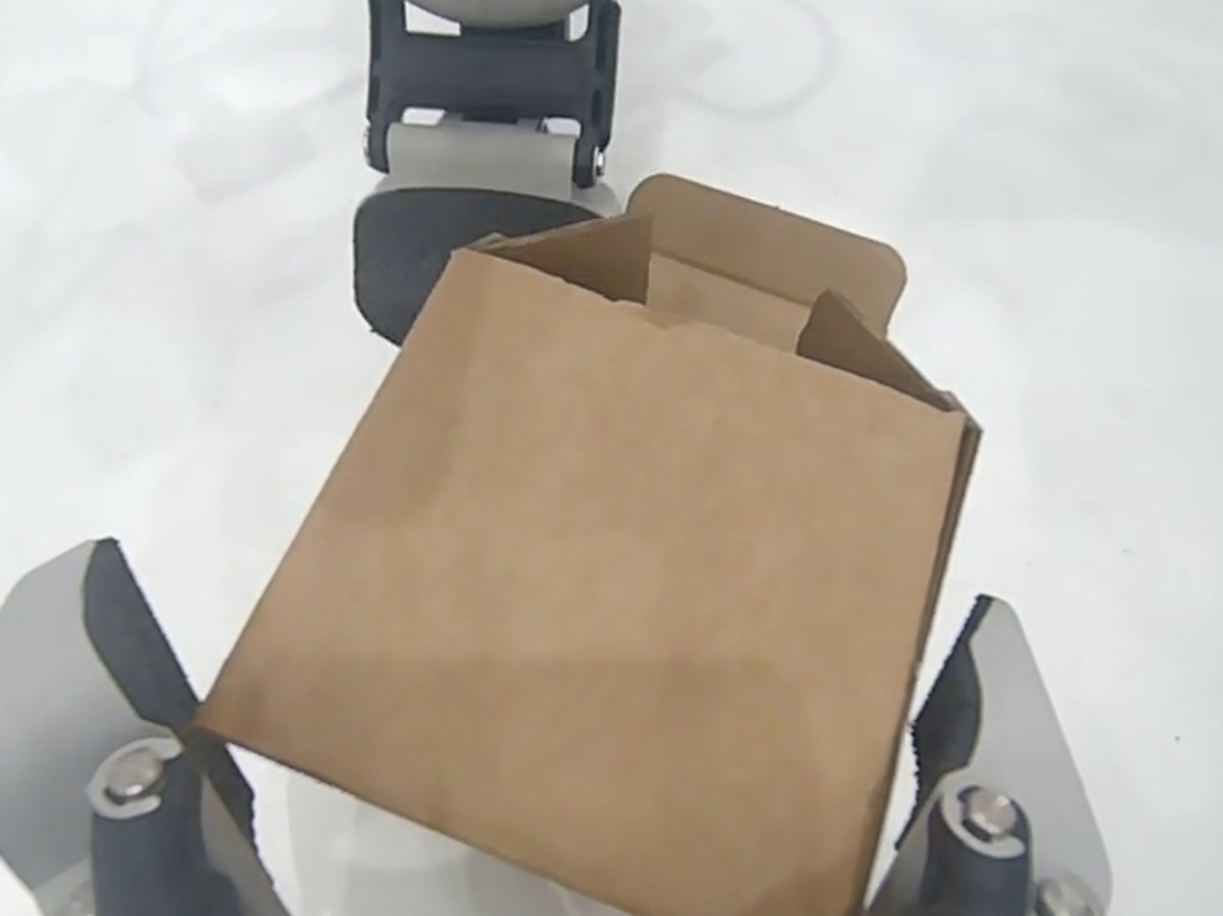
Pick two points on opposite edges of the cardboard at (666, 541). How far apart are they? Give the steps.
Actual size ≈ 8.3 cm
Edge pixels: (364, 415), (921, 647)
Apparent size = √((921 − 364)² + (647 − 415)²) = 603 px
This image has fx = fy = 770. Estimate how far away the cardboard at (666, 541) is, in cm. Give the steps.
Distance from the camera = focal length × actual size ÷ apparent size = 770 × 8.3 ÷ 603 = 10.6 cm
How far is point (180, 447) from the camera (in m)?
0.197
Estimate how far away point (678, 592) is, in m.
0.103
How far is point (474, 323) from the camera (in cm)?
11.5
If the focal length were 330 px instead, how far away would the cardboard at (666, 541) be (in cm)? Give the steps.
Distance from the camera = focal length × actual size ÷ apparent size = 330 × 8.3 ÷ 603 = 4.5 cm
